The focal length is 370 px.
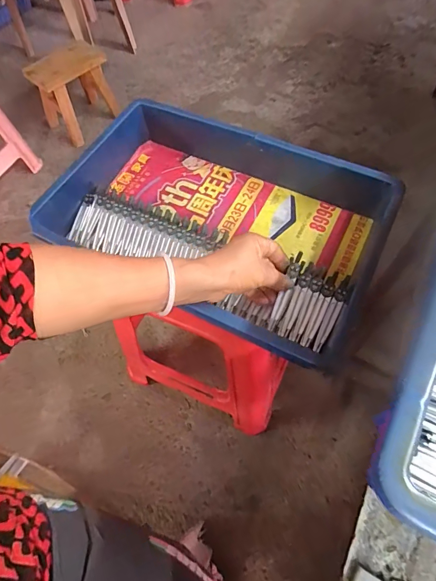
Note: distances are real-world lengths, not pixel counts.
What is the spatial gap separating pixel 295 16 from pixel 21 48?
1.197 metres

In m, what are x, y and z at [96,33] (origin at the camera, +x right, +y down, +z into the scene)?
(-0.555, -1.174, 1.698)

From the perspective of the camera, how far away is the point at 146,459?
0.836 metres

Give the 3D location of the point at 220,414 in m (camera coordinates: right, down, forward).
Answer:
(0.006, 0.290, 0.869)

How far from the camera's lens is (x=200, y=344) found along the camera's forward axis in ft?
3.179

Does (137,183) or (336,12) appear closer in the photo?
(137,183)

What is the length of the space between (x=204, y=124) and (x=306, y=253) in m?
0.254

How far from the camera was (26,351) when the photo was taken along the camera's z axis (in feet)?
3.117

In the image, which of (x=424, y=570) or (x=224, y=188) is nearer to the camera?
(x=424, y=570)

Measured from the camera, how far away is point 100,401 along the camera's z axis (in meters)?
0.899

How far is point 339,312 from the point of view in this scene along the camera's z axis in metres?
0.443

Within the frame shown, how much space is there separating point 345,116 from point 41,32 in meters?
1.329

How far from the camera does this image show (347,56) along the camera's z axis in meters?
1.512

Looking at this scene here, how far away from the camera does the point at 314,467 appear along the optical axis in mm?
807

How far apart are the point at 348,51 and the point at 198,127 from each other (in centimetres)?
132.5

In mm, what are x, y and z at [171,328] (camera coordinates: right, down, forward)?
(-121, 100, 972)

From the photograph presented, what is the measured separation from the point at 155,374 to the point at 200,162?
43.6 cm

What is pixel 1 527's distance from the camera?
308mm

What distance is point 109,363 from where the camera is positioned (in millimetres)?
939

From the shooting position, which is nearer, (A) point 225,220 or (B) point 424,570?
(B) point 424,570

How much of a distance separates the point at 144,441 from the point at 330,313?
0.601m

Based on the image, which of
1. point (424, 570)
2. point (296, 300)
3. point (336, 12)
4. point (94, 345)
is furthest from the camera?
point (336, 12)

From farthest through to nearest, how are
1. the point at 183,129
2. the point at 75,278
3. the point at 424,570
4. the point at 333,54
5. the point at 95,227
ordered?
the point at 333,54, the point at 183,129, the point at 95,227, the point at 75,278, the point at 424,570
